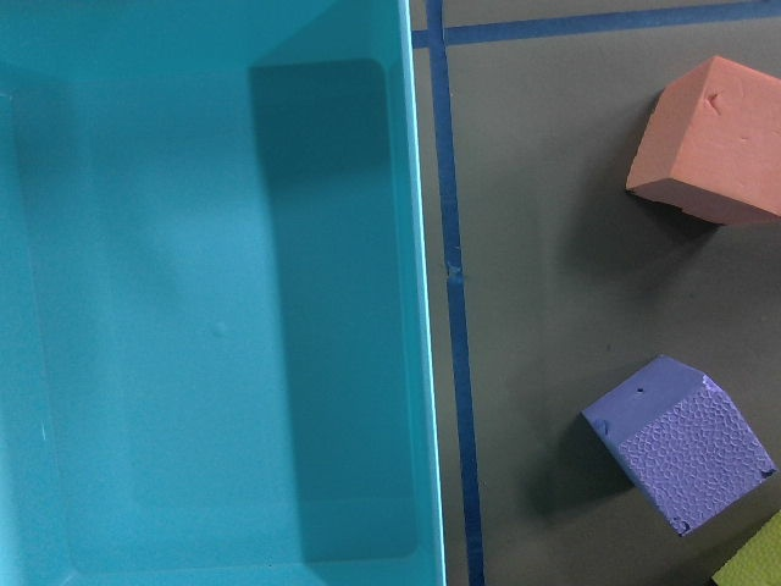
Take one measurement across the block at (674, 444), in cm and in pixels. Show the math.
Actual span ≈ 6.4 cm
Edge pixels: (629, 477), (732, 403)
Apparent span = √((732 - 629)² + (477 - 403)²) = 127 px
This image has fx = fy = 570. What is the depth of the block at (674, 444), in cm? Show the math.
Depth = focal length × actual span / apparent span = 570 × 6.4 / 127 = 28.7 cm
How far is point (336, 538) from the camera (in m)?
0.357
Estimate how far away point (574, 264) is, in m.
0.337
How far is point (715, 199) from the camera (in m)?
0.285
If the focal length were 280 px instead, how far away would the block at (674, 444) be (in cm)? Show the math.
Depth = focal length × actual span / apparent span = 280 × 6.4 / 127 = 14.1 cm
